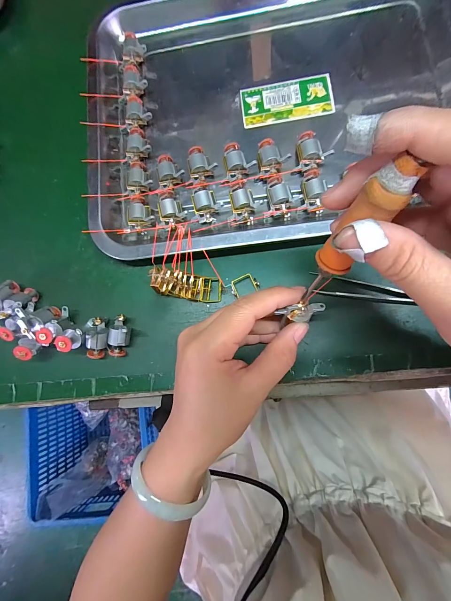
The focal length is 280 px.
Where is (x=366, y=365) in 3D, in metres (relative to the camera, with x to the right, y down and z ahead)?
(0.106, 0.049, 0.212)

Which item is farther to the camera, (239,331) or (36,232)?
(36,232)

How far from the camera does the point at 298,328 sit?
18.2cm

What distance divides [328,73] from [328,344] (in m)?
0.24

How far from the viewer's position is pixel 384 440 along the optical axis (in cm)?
34.9

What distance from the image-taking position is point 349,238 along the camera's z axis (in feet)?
0.38

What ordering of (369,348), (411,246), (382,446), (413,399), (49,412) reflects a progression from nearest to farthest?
(411,246) → (369,348) → (382,446) → (413,399) → (49,412)

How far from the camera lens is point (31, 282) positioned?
0.856 feet

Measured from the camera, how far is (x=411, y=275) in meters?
0.11

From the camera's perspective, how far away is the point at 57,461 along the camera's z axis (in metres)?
0.85

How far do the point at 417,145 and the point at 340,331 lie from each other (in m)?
0.15

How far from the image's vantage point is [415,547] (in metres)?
0.19

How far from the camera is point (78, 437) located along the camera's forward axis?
3.119 feet

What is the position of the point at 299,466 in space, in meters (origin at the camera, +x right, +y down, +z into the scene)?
(0.089, 0.202, 0.343)

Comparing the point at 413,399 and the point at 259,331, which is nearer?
the point at 259,331

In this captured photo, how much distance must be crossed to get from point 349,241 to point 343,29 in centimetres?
27.1

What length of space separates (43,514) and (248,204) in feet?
3.20

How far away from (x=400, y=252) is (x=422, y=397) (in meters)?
0.37

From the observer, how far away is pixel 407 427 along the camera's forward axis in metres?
0.35

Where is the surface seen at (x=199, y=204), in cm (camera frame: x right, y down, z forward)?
(-2.2, -8.0, 23.6)

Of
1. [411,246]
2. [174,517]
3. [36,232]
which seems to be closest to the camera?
[411,246]

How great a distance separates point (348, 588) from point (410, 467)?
0.615 ft

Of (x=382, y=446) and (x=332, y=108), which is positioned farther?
(x=382, y=446)
